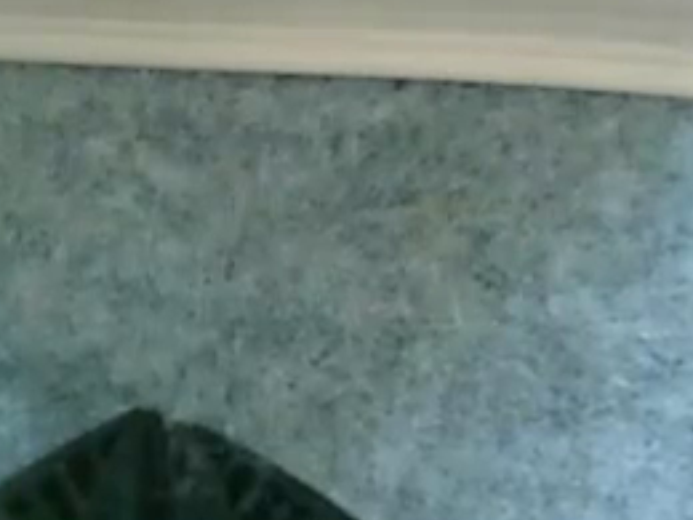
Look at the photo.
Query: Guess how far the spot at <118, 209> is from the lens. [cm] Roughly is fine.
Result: Around 15 cm.
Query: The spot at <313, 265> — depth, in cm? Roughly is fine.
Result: About 15 cm from the camera.
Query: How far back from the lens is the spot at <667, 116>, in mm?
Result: I'd say 149 mm.
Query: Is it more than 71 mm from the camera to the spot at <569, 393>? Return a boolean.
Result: true
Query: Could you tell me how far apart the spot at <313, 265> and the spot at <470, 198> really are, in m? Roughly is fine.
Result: roughly 0.02 m
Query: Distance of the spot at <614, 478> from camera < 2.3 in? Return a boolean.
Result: false
